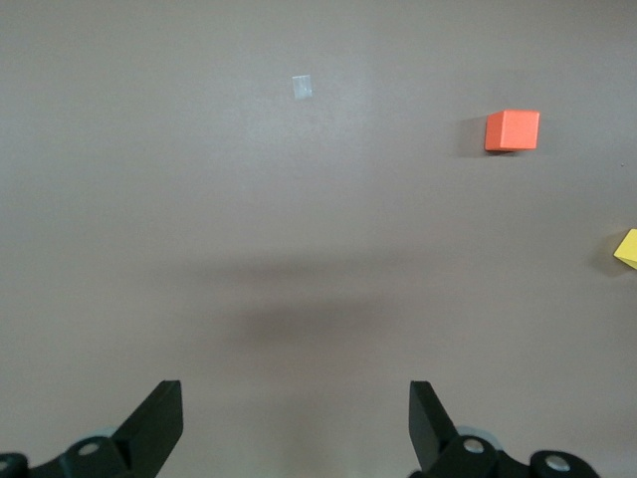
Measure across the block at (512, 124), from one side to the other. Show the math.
Actual size ≈ 5.2 cm
Edge pixels: (512, 110), (512, 150)
Size in the image = 150 − 110 = 40 px
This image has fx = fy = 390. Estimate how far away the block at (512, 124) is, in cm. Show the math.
Distance = focal length × actual size / size in the image = 390 × 5.2 / 40 = 50.7 cm
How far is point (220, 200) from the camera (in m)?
0.552
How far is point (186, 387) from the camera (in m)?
0.600
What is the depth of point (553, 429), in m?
0.642
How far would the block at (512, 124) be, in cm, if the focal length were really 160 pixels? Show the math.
Distance = focal length × actual size / size in the image = 160 × 5.2 / 40 = 20.8 cm
